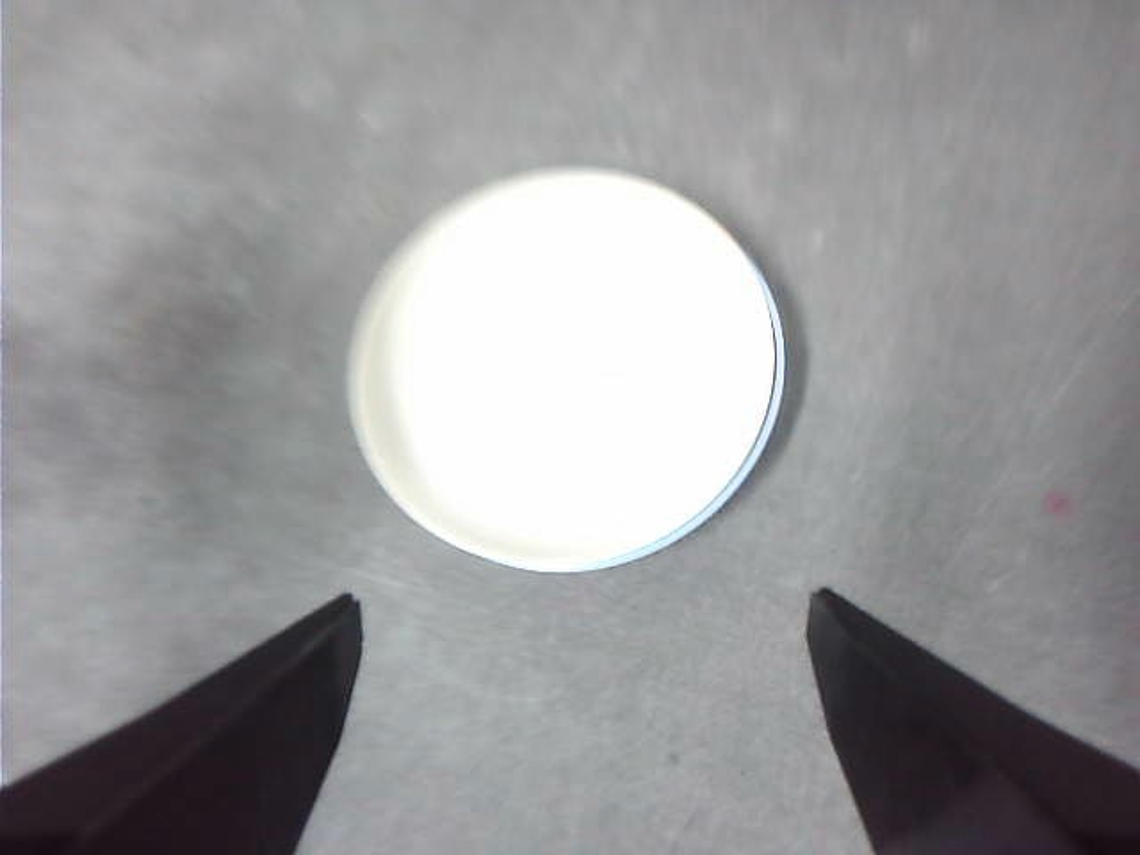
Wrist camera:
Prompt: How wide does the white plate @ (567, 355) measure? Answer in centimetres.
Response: 20.7 cm.

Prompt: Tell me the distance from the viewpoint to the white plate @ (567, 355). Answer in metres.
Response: 0.413 m.

